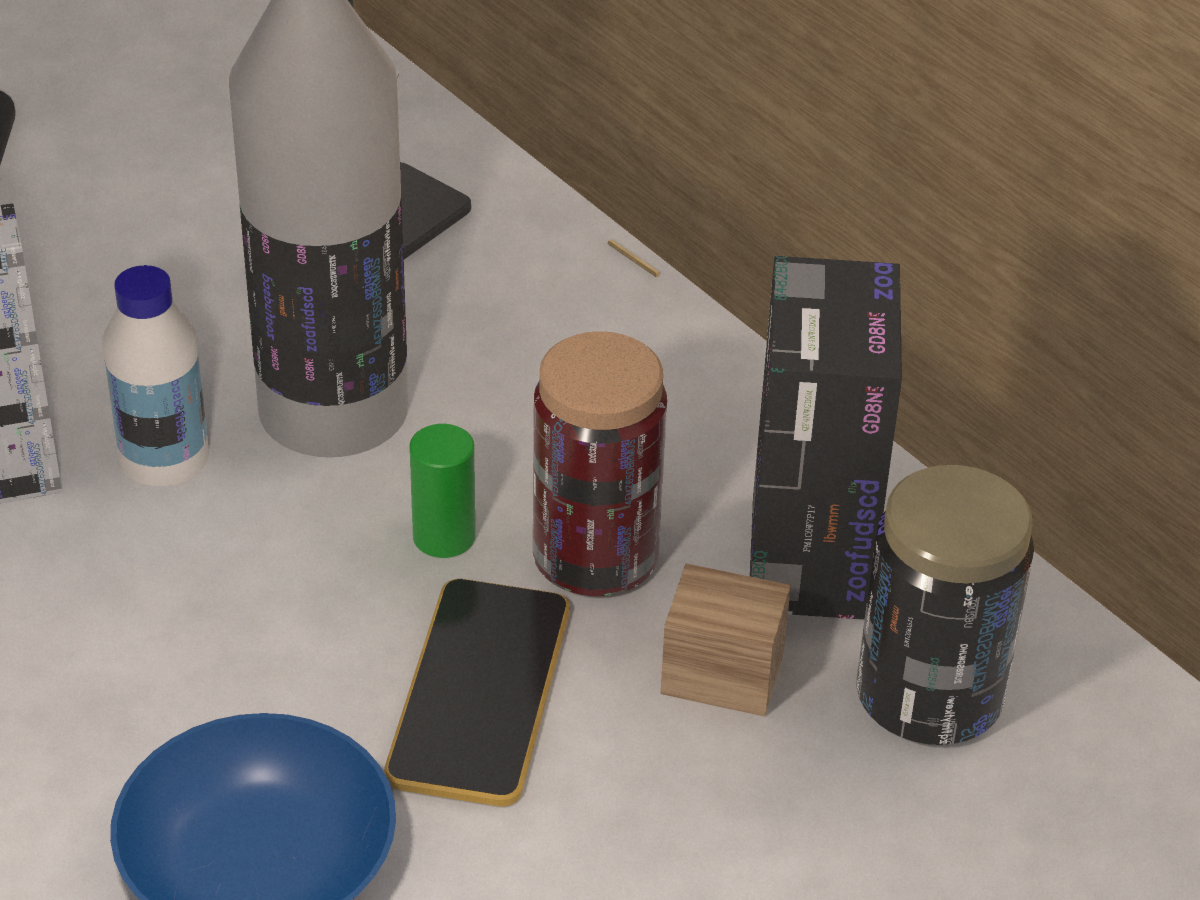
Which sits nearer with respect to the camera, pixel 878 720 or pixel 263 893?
pixel 263 893

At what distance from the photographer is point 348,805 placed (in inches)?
50.66

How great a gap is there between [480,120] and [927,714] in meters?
0.60

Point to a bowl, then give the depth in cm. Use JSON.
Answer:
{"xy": [254, 814], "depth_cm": 129.1}

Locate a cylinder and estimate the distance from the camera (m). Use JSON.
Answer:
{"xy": [443, 490], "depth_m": 1.393}

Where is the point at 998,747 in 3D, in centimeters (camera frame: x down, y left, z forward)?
(15.4, -20.6, 134.0)

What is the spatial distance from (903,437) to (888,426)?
0.71 m

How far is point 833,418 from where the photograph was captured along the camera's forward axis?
1.30m

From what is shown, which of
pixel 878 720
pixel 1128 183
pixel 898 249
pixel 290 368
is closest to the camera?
pixel 878 720

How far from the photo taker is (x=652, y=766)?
1.32 metres

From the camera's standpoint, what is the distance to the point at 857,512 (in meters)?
1.35

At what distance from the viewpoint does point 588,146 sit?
7.208ft

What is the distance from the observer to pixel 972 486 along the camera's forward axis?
4.218ft

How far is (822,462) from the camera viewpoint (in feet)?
4.35

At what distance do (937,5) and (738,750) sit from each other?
644 millimetres

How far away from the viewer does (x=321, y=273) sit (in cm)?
139.4

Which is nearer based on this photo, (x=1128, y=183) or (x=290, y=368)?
(x=290, y=368)

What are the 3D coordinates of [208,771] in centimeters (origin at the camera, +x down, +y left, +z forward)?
(16.1, 19.6, 129.8)

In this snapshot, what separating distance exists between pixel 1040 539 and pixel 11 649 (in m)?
0.84
